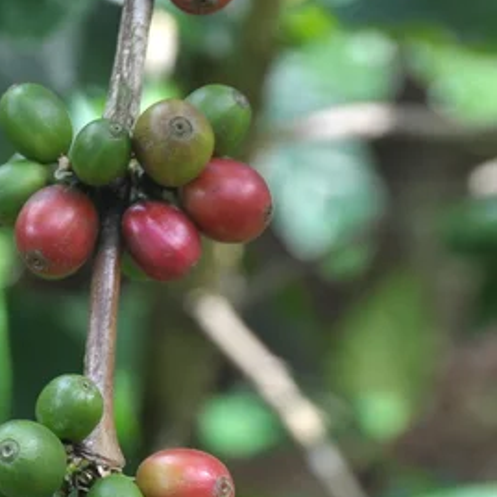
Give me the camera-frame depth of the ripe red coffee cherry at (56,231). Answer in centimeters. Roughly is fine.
30 centimeters
